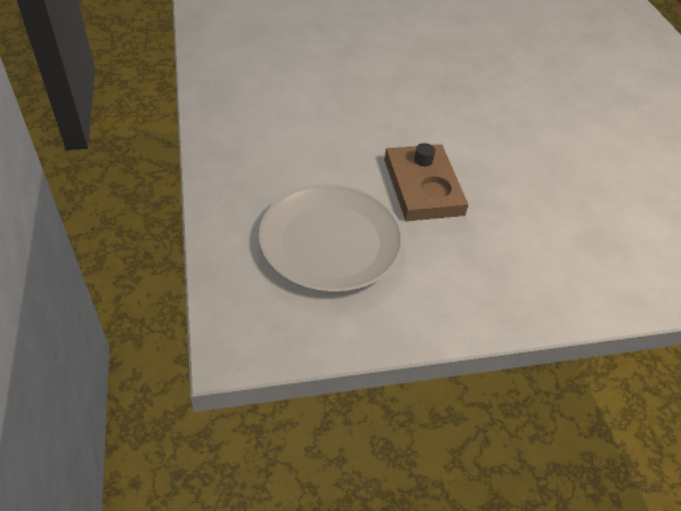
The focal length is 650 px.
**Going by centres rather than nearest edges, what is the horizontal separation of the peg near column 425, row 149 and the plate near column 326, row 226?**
0.146 meters

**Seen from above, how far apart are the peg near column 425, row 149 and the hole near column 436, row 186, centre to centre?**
0.042 meters

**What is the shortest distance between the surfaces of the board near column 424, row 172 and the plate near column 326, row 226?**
0.012 meters

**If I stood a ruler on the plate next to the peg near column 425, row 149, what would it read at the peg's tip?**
0.015 meters

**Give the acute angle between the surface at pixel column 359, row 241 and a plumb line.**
90 deg

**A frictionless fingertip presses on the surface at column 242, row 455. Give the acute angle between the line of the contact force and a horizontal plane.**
90 deg

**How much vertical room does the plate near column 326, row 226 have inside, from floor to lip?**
0.009 meters

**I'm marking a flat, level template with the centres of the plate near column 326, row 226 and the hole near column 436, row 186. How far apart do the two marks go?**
0.128 meters

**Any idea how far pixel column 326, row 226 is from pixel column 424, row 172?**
0.126 meters

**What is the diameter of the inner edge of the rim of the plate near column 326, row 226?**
0.134 meters

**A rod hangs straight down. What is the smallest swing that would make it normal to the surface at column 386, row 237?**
22 deg

